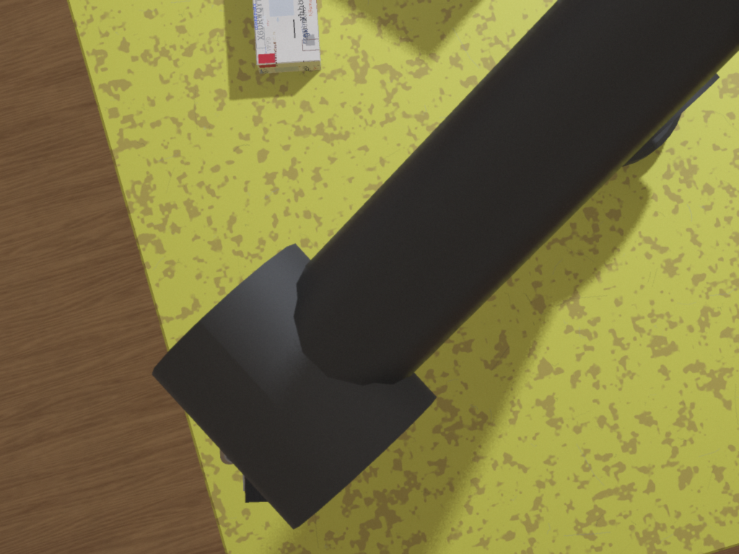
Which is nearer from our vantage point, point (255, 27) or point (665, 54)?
point (665, 54)

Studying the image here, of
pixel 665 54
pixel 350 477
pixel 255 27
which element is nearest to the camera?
pixel 665 54

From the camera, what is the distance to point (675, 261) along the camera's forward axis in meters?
1.33

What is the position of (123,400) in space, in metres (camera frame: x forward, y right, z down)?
(2.226, -0.317, 0.160)

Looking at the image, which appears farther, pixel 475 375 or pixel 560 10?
pixel 475 375

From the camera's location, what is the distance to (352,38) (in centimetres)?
134.1

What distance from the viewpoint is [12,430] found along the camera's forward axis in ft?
7.30

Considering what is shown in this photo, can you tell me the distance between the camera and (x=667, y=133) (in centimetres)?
130.3

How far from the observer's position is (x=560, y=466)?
132.4cm

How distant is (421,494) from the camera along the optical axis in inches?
52.08

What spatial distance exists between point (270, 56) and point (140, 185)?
14.4 cm

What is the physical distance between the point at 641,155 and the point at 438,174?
0.65m

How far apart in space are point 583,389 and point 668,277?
0.11 metres

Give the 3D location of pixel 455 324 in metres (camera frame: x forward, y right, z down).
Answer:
(0.712, 0.036, 0.020)

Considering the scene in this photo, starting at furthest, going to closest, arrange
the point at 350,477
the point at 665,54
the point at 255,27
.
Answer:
the point at 255,27 → the point at 350,477 → the point at 665,54

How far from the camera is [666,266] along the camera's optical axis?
4.370ft

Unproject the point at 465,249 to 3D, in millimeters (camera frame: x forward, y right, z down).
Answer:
(684, 38, -11)

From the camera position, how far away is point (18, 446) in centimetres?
222.3

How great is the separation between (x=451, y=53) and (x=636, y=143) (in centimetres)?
67.7

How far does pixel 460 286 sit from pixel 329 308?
0.06 metres

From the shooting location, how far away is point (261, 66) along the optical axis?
130.8 centimetres

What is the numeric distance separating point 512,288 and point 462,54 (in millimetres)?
186
